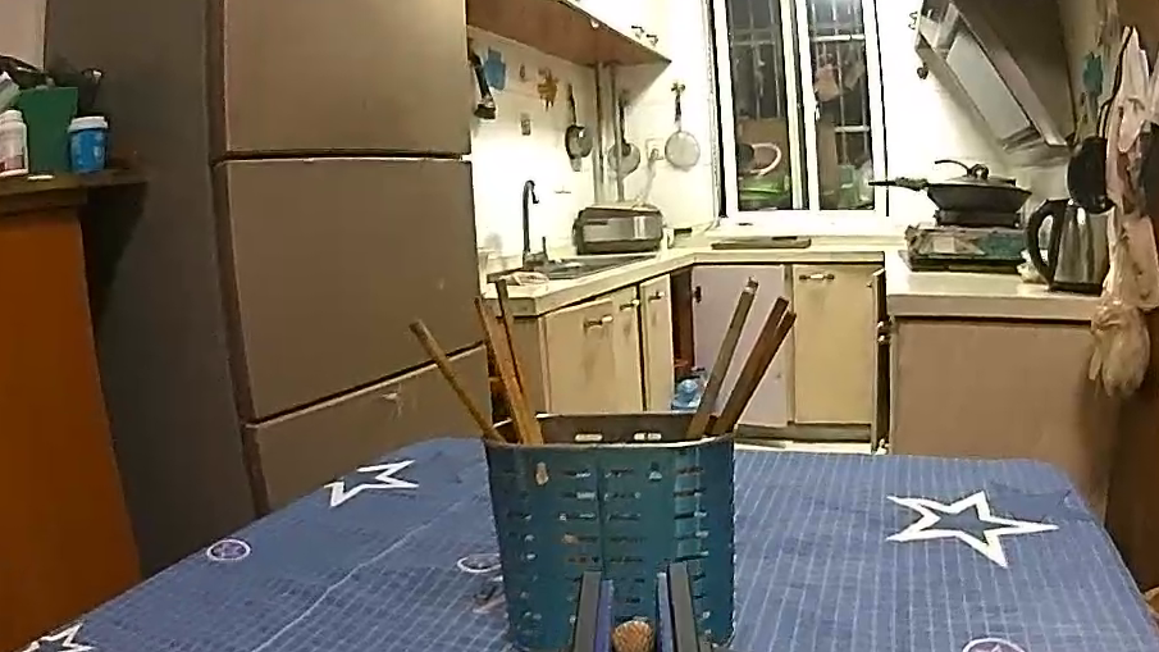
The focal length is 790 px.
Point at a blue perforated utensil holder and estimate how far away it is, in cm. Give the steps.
Pixel: (611, 541)
Endpoints: (496, 536), (735, 526)
Apparent span = √((735 - 496)² + (536 - 526)²) = 239 px
Physical span ≈ 14.7 cm
Depth = focal length × physical span / apparent span = 790 × 14.7 / 239 = 48.6 cm
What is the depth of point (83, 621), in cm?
50.9
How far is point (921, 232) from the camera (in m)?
2.139
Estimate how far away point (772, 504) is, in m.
0.717
